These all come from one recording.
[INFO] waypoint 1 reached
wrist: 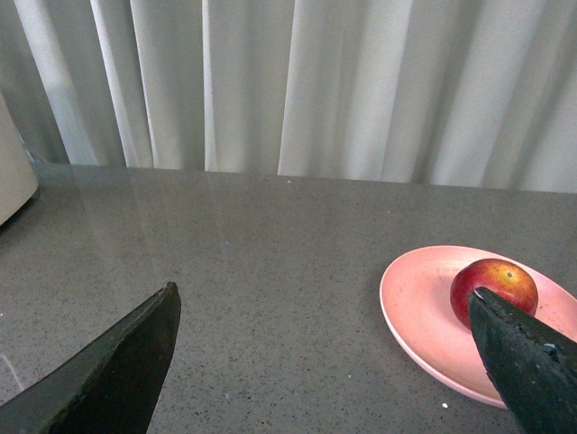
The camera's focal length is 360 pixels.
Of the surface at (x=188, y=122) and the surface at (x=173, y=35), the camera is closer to the surface at (x=173, y=35).
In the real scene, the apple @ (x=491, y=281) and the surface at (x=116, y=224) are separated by 21.2 in, point to point.
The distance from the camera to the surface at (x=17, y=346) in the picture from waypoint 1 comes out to 14.8 in.
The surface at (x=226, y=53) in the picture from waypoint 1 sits 23.9 in from the camera.
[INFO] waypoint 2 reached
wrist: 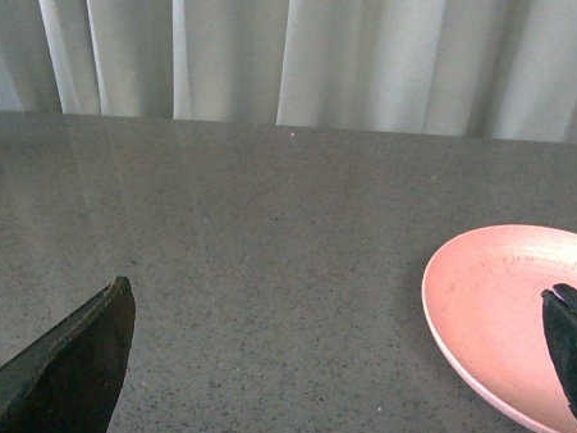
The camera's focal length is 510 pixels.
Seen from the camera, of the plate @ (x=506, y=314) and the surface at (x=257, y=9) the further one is the surface at (x=257, y=9).
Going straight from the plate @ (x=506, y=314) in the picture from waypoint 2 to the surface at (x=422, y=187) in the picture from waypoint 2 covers 8.2 in.
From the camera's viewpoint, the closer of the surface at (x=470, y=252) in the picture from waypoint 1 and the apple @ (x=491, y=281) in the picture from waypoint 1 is the apple @ (x=491, y=281) in the picture from waypoint 1.
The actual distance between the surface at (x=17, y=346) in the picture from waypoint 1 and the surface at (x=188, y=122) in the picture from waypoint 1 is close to 19.0 in.
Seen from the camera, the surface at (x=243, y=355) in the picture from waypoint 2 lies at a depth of 15.5 in.
